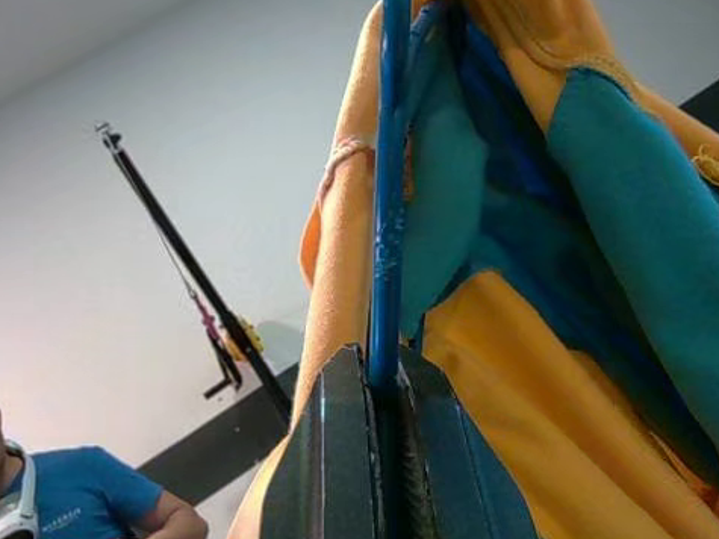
Need to know the nearer one: the person at [46, 532] or pixel [326, 250]. Reply in plain English. Pixel [326, 250].
Looking at this photo, would you say pixel [347, 348] is nearer to the camera than pixel [353, 158]? Yes
In this image, is pixel [497, 492] over 10 cm away from the camera? No
In this image, is pixel [426, 444] over 11 cm away from the camera? No
quick q: pixel [494, 527] under 4 cm from the cam? No
Please verify whether the lens is less than 3 cm from pixel [279, 492]. No
